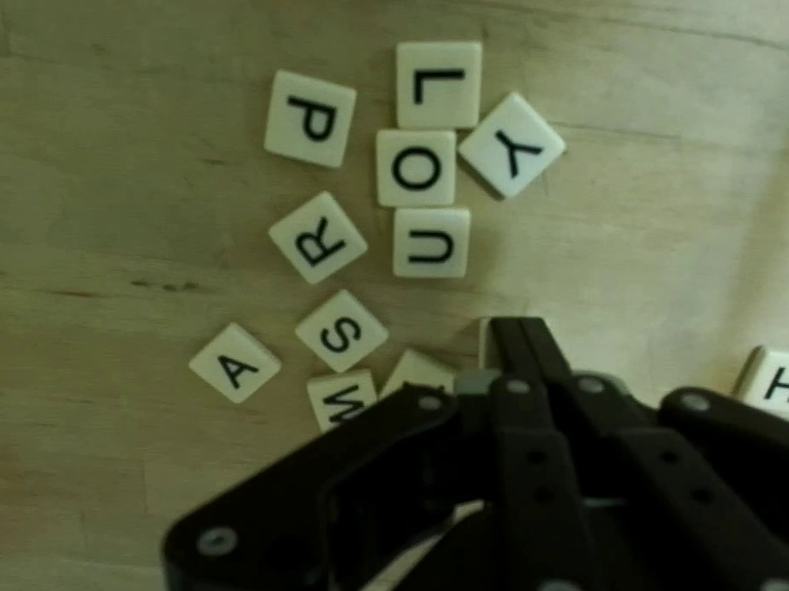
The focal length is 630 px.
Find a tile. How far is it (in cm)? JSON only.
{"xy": [511, 149], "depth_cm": 14.8}
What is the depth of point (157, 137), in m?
0.151
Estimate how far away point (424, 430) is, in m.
0.112
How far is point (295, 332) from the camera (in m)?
0.175
